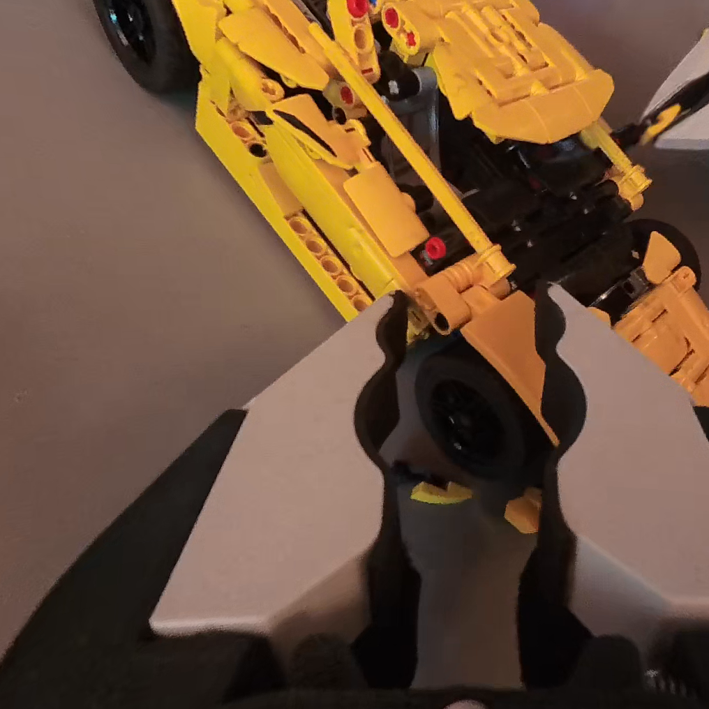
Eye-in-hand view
From where this photo was taken, how far away is point [592, 40] (centimetres)? Number only. 32.1
Estimate how far from the lens point [389, 551] is. (Unit: centimetres) Number only. 7.4
For this image, determine the depth of point [594, 554]. (Unit: centimetres) Number only. 6.5
What's the depth to point [354, 109] (centimetres)? Number only. 16.1
Under 20 centimeters from the camera, point [647, 171]? no
